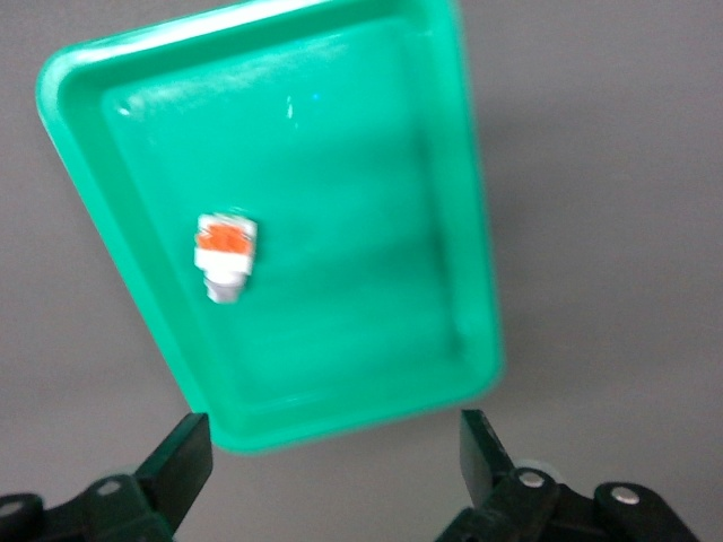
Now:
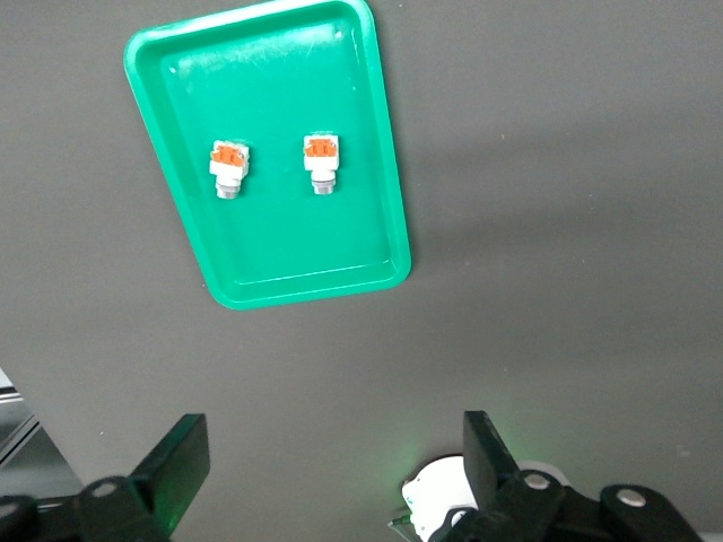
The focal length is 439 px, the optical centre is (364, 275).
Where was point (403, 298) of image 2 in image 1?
[482, 402]
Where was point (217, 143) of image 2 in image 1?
[204, 221]
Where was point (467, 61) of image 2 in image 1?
[579, 70]
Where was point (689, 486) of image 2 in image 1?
out of view
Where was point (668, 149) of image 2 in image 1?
out of view
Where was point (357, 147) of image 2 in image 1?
[418, 205]
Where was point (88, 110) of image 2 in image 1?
out of view
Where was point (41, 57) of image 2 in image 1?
out of view
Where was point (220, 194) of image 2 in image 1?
[213, 296]
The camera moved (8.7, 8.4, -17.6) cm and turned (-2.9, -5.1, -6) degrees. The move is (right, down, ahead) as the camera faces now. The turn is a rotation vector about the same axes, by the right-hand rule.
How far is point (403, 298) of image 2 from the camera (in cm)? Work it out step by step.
Match in image 1: (482, 402)
Lens distortion: small
Without the rotation = (482, 402) rotated by (2.9, 5.1, 6) degrees = (510, 395)
Parallax in x = 510 − 403 = 107 px
Pixels from centre = 510 − 364 = 146 px
Depth = (focal length × move right − pixels from centre × move ahead) / parallax = (439 × 8.7 − 146 × (-17.6)) / 107 = (3819.3 − (-2569.6)) / 107 = 6388.9 / 107 = 59.7 cm
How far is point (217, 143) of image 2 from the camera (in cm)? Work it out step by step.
Match in image 1: (204, 221)
Lens distortion: small
Without the rotation = (204, 221) rotated by (2.9, 5.1, 6) degrees = (253, 186)
Parallax in y = 186 − 143 = 43 px
Pixels from centre = 186 − 275 = -89 px
Depth = (focal length × move down − pixels from centre × move ahead) / parallax = (439 × 8.4 − (-89) × (-17.6)) / 43 = (3687.6 − 1566.4) / 43 = 2121.2 / 43 = 49.3 cm
